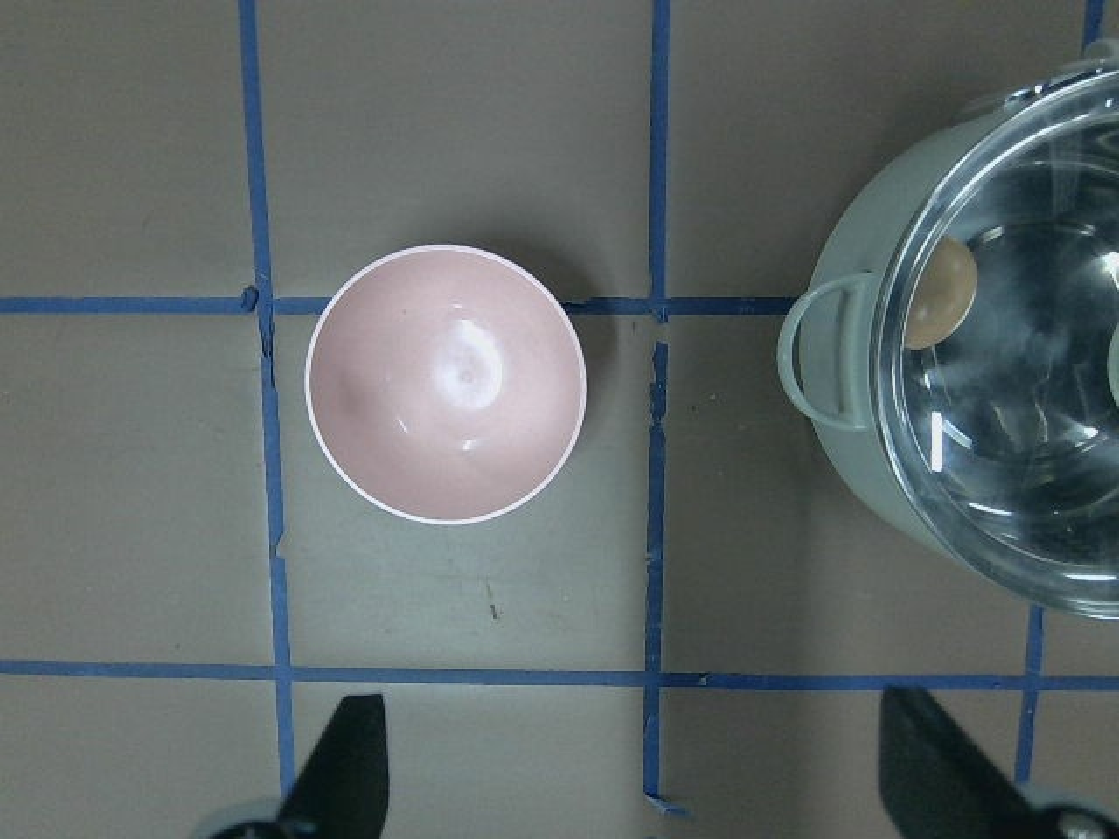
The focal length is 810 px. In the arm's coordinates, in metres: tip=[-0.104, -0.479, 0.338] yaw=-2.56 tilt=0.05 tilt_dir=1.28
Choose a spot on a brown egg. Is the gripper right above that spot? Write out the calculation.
Brown egg: at (950, 278)
Going straight down, the gripper lands at: (605, 440)
Offset right in the picture ≈ 0.173 m
Offset up in the picture ≈ 0.093 m
Picture right, in the arm's axes = (cos(yaw), sin(yaw)) = (cos(-2.56), sin(-2.56)) = (-0.836, -0.549)
Picture up, in the arm's axes = (-sin(yaw), cos(yaw)) = (0.549, -0.836)
Move = offset right × picture right + offset up × picture up = 0.173 × (-0.836, -0.549) + 0.093 × (0.549, -0.836) = (-0.094, -0.173) m
New position = tip + move = (-0.104, -0.479) + (-0.094, -0.173) = (-0.198, -0.652) m
Distance to move = √((-0.094)² + (-0.173)²) = 0.197 m
Lined up (within 0.02 m)? 0.197 ≥ 0.02, so no
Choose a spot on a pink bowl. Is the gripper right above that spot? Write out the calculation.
Pink bowl: at (444, 383)
Going straight down, the gripper lands at: (605, 440)
Offset right in the picture ≈ -0.096 m
Offset up in the picture ≈ 0.036 m
Picture right, in the arm's axes = (cos(yaw), sin(yaw)) = (cos(-2.56), sin(-2.56)) = (-0.836, -0.549)
Picture up, in the arm's axes = (-sin(yaw), cos(yaw)) = (0.549, -0.836)
Move = offset right × picture right + offset up × picture up = -0.096 × (-0.836, -0.549) + 0.036 × (0.549, -0.836) = (0.100, 0.023) m
New position = tip + move = (-0.104, -0.479) + (0.100, 0.023) = (-0.004, -0.456) m
Distance to move = √(0.100² + 0.023²) = 0.103 m
Lined up (within 0.02 m)? 0.103 ≥ 0.02, so no
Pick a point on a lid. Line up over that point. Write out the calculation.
Lid: at (997, 318)
Going straight down, the gripper lands at: (605, 440)
Offset right in the picture ≈ 0.214 m
Offset up in the picture ≈ 0.074 m
Picture right, in the arm's axes = (cos(yaw), sin(yaw)) = (cos(-2.56), sin(-2.56)) = (-0.836, -0.549)
Picture up, in the arm's axes = (-sin(yaw), cos(yaw)) = (0.549, -0.836)
Move = offset right × picture right + offset up × picture up = 0.214 × (-0.836, -0.549) + 0.074 × (0.549, -0.836) = (-0.138, -0.179) m
New position = tip + move = (-0.104, -0.479) + (-0.138, -0.179) = (-0.242, -0.658) m
Distance to move = √((-0.138)² + (-0.179)²) = 0.226 m
Lined up before moving (within 0.02 m)? 0.226 ≥ 0.02, so no
